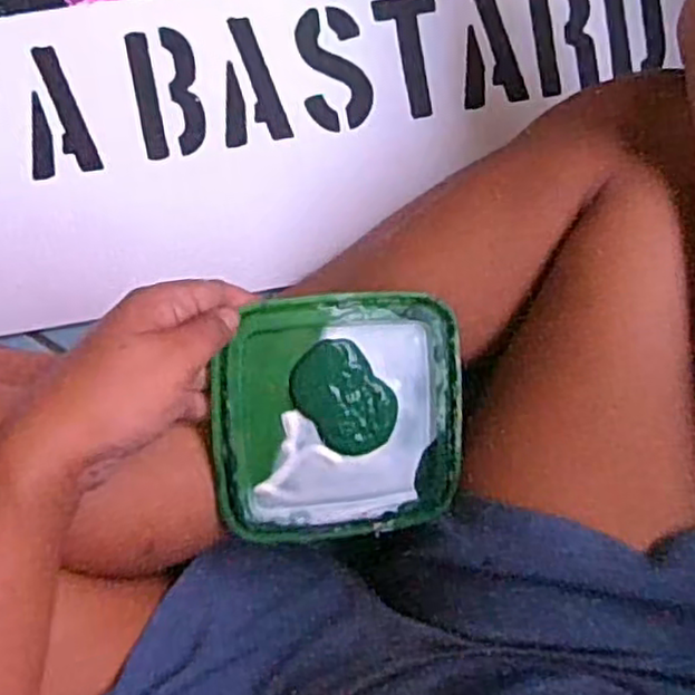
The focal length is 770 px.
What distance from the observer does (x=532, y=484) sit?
0.414m

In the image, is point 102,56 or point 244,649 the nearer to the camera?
point 244,649

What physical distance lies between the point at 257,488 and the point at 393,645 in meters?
0.107

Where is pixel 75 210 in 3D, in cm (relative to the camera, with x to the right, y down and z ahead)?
(-17.4, -8.8, 49.3)

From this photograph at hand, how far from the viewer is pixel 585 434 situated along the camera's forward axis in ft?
1.330

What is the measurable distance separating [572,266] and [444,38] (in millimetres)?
194

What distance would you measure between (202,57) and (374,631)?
355 millimetres

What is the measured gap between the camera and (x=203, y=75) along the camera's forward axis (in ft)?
1.584

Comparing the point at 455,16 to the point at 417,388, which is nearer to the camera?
the point at 417,388

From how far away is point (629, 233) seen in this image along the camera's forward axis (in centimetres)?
38.4

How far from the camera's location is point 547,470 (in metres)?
0.412

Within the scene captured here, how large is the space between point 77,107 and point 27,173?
52 millimetres

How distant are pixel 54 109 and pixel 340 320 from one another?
240 mm

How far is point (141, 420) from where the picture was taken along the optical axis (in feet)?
1.063

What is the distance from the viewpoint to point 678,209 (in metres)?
0.373

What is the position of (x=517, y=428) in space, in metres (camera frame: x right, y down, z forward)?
(0.091, 0.043, 0.417)

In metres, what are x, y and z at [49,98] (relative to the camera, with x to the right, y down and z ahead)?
(-0.188, -0.157, 0.479)

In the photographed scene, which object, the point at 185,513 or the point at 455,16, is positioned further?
the point at 455,16

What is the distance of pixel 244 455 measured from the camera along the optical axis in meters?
0.410

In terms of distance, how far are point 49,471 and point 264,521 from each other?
0.138 m

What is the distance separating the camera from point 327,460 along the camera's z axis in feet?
1.374
